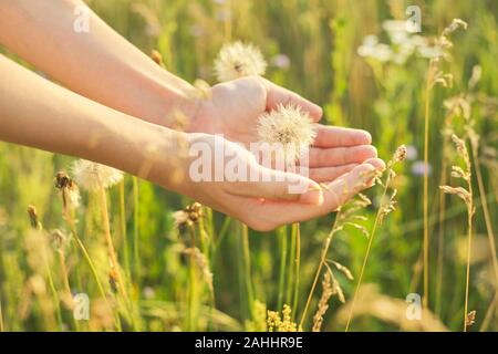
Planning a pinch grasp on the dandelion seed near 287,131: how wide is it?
I'd estimate 49 millimeters.
